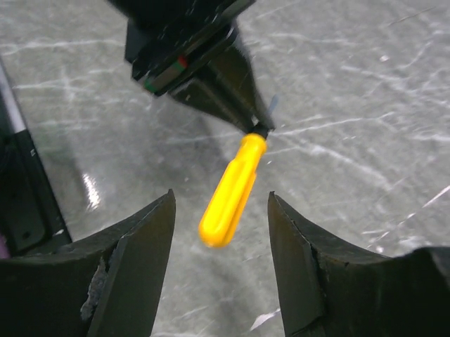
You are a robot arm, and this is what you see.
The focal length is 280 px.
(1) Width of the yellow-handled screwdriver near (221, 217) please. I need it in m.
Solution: Approx. 0.019 m.
